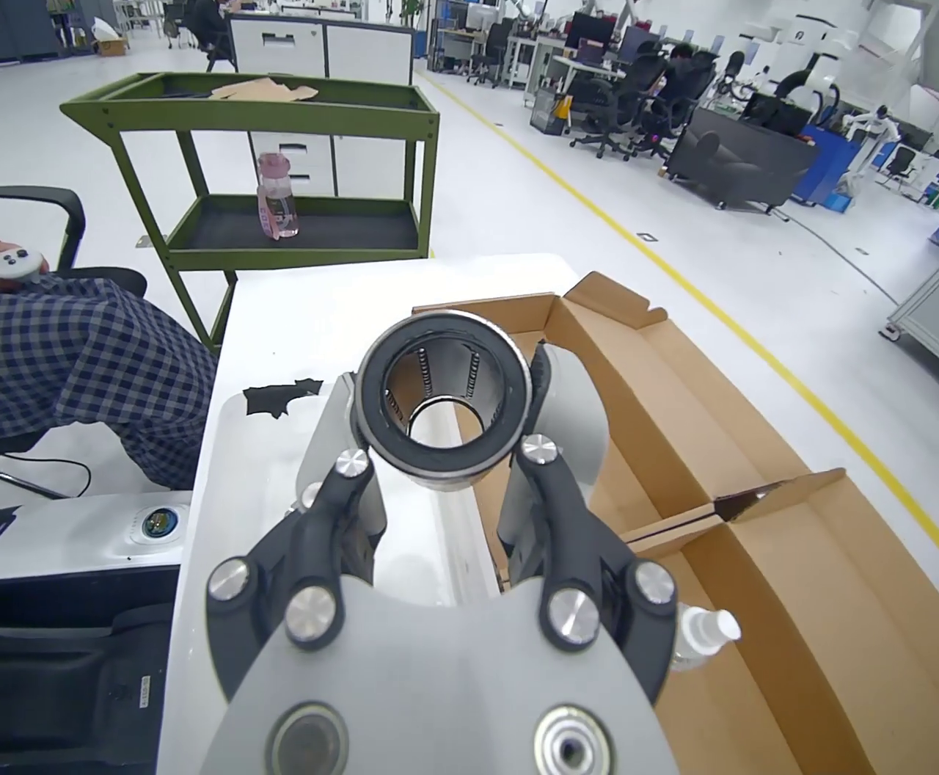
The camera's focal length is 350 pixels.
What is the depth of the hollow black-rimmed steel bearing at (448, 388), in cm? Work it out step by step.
Real span ~ 5.2 cm
Edge pixels: (392, 465), (495, 325)
Apparent span = sqrt((495 - 392)**2 + (465 - 325)**2) = 174 px
Depth = focal length * real span / apparent span = 350 * 5.2 / 174 = 10.5 cm
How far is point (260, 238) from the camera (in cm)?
95.9
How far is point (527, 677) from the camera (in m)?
0.050
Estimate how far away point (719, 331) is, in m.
1.568
